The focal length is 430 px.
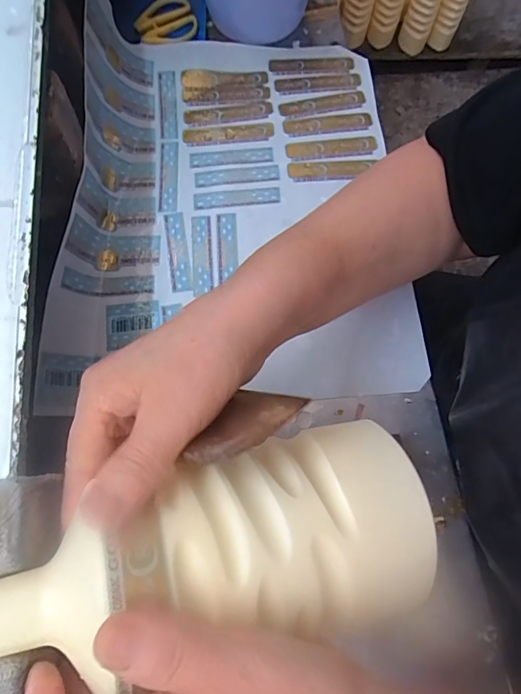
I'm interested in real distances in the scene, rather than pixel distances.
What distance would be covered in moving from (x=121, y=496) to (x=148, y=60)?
0.463 m

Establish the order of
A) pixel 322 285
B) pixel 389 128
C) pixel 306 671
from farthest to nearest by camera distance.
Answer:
pixel 389 128 > pixel 322 285 > pixel 306 671

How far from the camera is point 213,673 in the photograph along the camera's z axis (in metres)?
0.153

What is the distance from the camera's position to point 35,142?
0.919ft

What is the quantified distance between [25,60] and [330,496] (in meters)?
0.344

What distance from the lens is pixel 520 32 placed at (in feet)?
4.364

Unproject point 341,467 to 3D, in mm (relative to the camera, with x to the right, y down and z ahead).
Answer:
(42, 64, 224)

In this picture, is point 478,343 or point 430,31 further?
point 430,31

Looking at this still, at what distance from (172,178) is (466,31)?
136.9 centimetres

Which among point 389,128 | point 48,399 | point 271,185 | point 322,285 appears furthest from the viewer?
point 389,128

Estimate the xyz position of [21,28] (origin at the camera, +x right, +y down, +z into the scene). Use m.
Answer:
(-0.166, -0.221, 0.302)

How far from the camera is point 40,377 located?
0.342m

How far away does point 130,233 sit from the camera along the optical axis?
15.95 inches

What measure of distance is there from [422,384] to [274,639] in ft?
0.817

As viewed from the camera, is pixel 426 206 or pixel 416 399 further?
pixel 416 399

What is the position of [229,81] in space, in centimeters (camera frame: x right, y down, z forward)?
(-3.3, -28.4, 46.4)

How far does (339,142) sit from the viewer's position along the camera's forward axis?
44.0cm

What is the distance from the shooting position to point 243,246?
0.397 m

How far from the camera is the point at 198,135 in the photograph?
1.455 feet

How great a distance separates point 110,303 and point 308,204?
0.685ft

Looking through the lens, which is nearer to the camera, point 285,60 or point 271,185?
point 271,185

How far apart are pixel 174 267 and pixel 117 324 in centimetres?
7.3

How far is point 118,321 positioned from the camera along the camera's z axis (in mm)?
378
